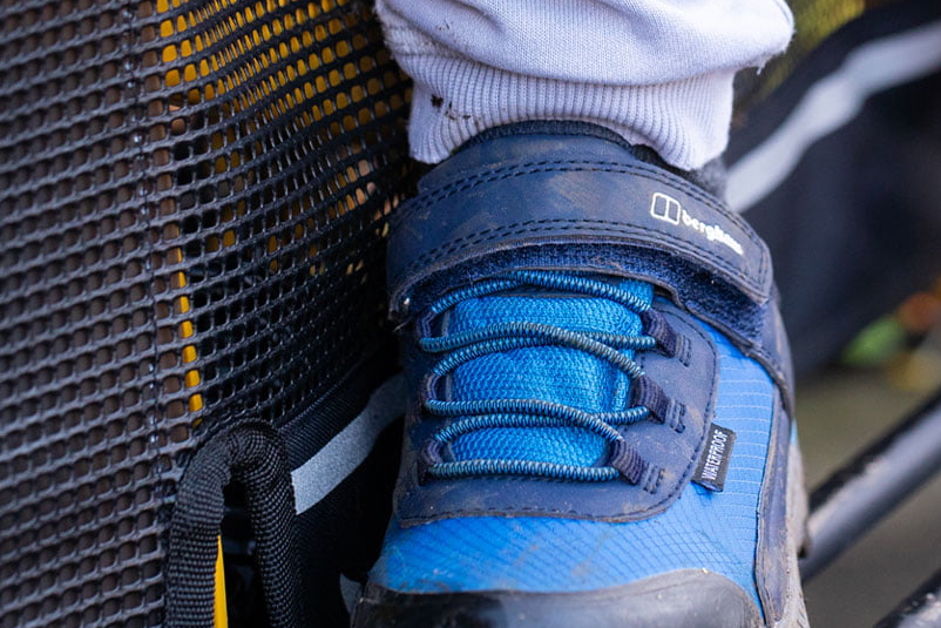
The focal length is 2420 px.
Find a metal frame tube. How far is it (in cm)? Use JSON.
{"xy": [933, 436], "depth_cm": 60.2}
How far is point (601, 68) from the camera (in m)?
0.454
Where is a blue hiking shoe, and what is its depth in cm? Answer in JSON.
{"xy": [583, 472], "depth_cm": 42.5}
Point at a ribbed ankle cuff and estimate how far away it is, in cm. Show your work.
Position in the image: (529, 96)
Opposite edges: (412, 94), (729, 120)
Span in the image = √((729 - 412)² + (120 - 94)²) = 318 px
True span ≈ 6.1 cm
Depth = focal length × true span / span in the image = 2420 × 6.1 / 318 = 46.4 cm
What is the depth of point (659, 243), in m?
0.450
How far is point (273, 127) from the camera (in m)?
0.460
